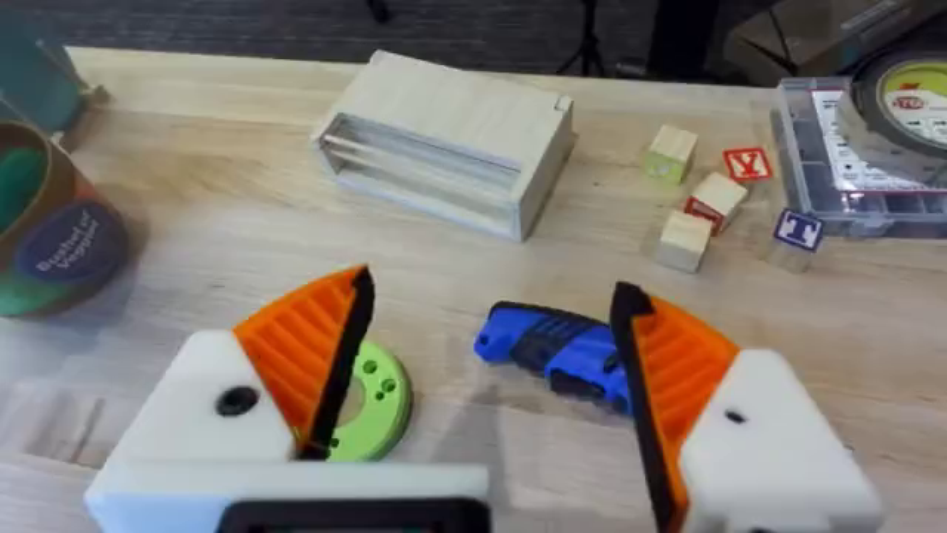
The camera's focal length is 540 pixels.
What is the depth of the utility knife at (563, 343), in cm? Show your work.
Physical span ~ 5.0 cm
Edges: (549, 385), (574, 312)
Span in pixels = sqrt((574 - 549)**2 + (385 - 312)**2) = 77 px
Depth = focal length * physical span / span in pixels = 540 * 5.0 / 77 = 35.1 cm
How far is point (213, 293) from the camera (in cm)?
43.4
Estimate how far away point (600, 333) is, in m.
0.34
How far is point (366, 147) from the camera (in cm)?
44.4
